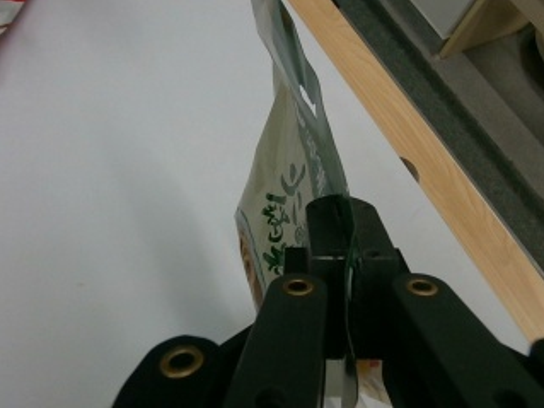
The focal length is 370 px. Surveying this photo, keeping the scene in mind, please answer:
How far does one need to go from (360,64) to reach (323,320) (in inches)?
20.01

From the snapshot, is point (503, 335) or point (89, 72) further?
point (89, 72)

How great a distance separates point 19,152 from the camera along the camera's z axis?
0.353 m

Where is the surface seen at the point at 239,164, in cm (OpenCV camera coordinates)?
(-3.2, -4.0, 38.7)

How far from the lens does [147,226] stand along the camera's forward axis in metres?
0.345

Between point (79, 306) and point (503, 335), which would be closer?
point (79, 306)

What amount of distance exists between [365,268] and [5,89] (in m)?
0.426

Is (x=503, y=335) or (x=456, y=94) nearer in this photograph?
(x=503, y=335)

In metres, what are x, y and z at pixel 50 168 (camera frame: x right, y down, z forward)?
(-0.199, -0.032, 0.352)

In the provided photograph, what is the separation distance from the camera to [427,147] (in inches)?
18.45

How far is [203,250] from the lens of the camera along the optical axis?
1.131ft

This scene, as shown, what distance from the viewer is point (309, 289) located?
71 millimetres

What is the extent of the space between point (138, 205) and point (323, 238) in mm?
297

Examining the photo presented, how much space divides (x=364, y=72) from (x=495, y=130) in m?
1.116

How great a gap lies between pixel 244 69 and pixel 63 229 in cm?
25.7

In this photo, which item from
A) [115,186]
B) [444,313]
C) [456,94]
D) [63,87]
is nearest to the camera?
[444,313]

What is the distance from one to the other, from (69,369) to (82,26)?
1.158 feet

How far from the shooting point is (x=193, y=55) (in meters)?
0.437

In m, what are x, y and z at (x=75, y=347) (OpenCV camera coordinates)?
(-0.149, 0.110, 0.297)

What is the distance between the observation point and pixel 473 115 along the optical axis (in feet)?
4.451

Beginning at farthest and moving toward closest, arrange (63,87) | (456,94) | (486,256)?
(456,94)
(486,256)
(63,87)

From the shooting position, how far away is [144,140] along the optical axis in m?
0.380

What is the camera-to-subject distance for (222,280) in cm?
33.6
